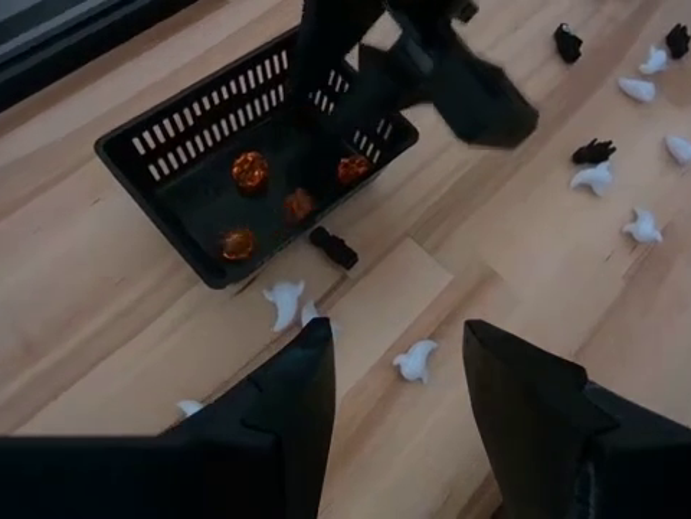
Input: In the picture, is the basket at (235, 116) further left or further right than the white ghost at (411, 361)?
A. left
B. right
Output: A. left
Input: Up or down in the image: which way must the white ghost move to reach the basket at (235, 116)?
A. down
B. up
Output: B. up
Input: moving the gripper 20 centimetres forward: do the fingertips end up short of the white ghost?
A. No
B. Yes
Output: A. No
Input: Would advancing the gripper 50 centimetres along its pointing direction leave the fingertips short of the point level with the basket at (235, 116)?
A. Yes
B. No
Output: B. No
